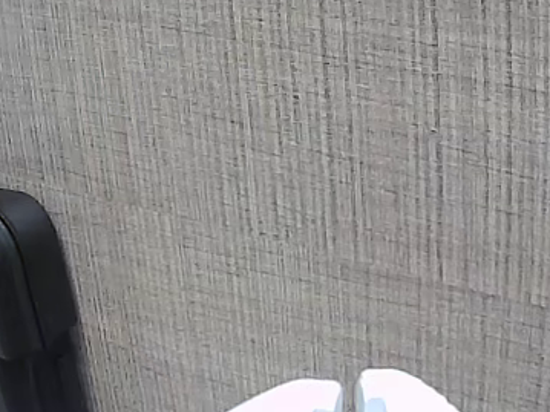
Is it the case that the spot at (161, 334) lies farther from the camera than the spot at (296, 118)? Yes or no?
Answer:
Yes.
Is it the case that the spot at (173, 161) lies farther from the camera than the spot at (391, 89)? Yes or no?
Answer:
Yes.
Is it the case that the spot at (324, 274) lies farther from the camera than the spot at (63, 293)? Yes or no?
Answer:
No.
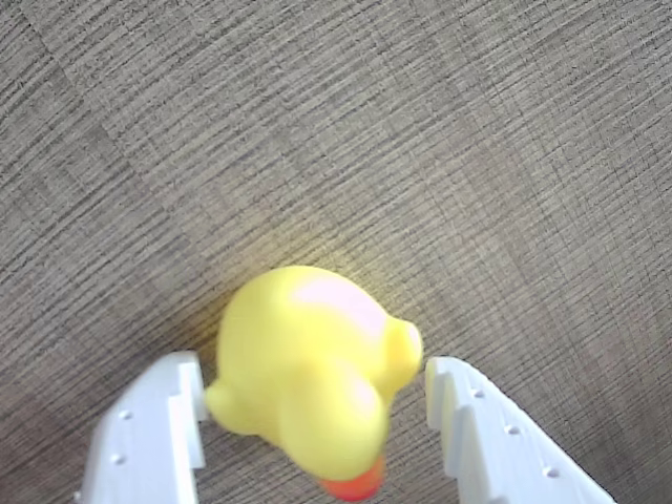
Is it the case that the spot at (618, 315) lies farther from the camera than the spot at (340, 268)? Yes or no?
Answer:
Yes.
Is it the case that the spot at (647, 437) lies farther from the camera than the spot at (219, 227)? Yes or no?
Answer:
Yes.
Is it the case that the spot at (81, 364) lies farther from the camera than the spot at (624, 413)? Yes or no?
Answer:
No.
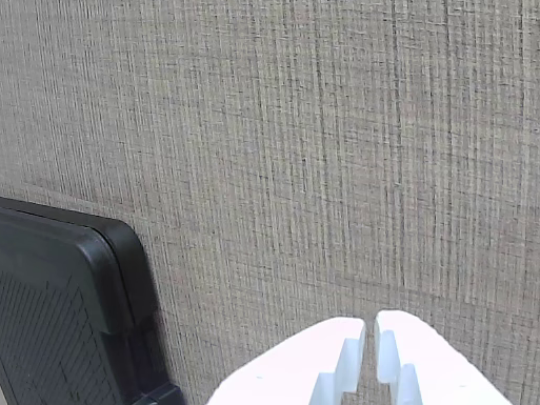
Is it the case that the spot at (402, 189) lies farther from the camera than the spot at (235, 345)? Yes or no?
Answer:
No.
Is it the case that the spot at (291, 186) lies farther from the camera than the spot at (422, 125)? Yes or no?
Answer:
Yes.
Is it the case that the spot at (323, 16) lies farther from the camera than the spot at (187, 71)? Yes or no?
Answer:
No.
